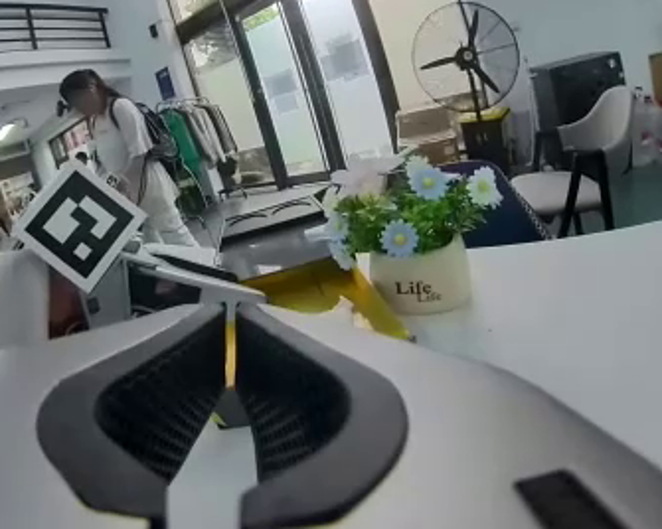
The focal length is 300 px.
Which is the far one, the flower pot or the spot at pixel (107, 196)? -> the flower pot
